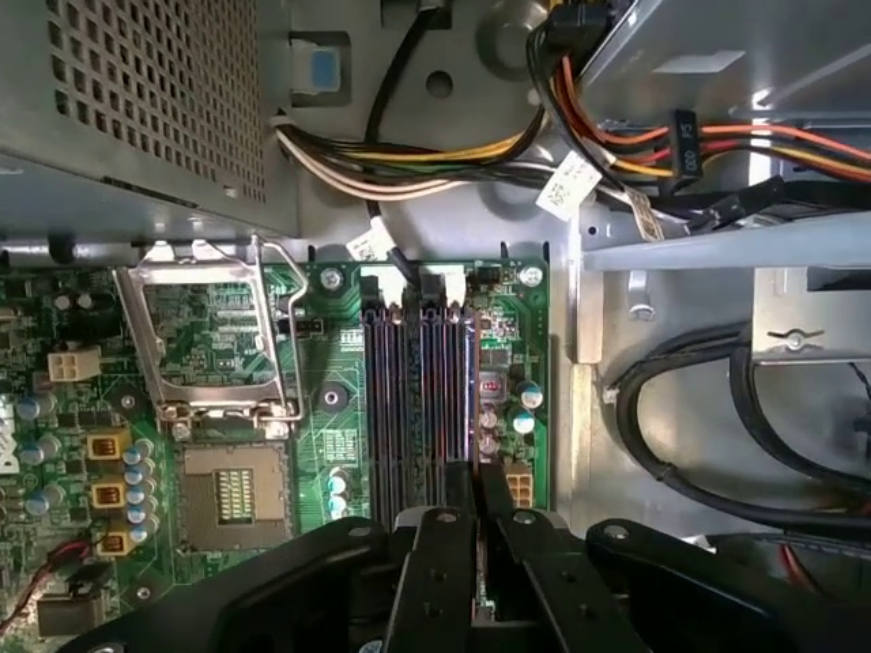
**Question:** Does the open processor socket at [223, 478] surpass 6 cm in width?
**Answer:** no

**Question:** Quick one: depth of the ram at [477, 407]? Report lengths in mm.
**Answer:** 195 mm

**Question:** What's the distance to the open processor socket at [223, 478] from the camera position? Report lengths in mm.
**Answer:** 201 mm

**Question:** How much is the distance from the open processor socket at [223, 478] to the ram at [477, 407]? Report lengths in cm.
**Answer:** 10 cm

